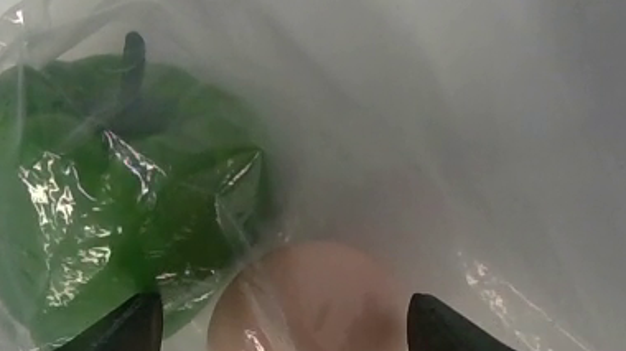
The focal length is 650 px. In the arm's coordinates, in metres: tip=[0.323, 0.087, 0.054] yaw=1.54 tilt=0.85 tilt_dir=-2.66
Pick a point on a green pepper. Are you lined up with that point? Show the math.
Green pepper: at (102, 185)
Spot straight below the gripper: (300, 299)
Offset right in the image ~ -0.029 m
Offset up in the image ~ 0.029 m
Image right, in the arm's axes = (cos(yaw), sin(yaw)) = (cos(1.54), sin(1.54)) = (0.031, 1.000)
Image up, in the arm's axes = (-sin(yaw), cos(yaw)) = (-1.000, 0.031)
Move = offset right * image right + offset up * image up = -0.029 * (0.031, 1.000) + 0.029 * (-1.000, 0.031) = (-0.030, -0.028) m
Goal = tip + move = (0.323, 0.087) + (-0.030, -0.028) = (0.293, 0.059) m
Distance to move = sqrt((-0.030)**2 + (-0.028)**2) = 0.041 m
Lined up (within 0.02 m)? 0.041 >= 0.02, so no
